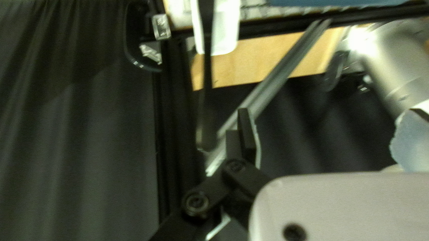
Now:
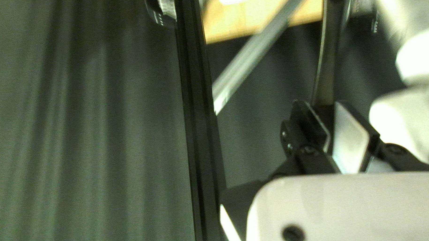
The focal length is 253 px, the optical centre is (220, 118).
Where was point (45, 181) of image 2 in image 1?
out of view
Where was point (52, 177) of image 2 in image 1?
out of view
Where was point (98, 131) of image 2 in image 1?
[47, 225]
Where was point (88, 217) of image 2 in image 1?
out of view
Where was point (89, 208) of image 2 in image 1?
out of view
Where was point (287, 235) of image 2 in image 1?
on the gripper
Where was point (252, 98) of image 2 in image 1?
hidden
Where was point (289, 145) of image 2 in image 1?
on the gripper
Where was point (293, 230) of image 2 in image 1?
on the gripper
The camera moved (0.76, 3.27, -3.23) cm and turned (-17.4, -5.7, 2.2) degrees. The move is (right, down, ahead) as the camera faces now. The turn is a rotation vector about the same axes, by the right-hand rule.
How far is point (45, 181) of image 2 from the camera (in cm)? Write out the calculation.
Match in image 1: out of view, so can't triangulate
Depth by eye ≈ 65.3 cm
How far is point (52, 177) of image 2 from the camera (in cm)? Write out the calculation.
Match in image 1: out of view, so can't triangulate
Depth by eye ≈ 65.5 cm
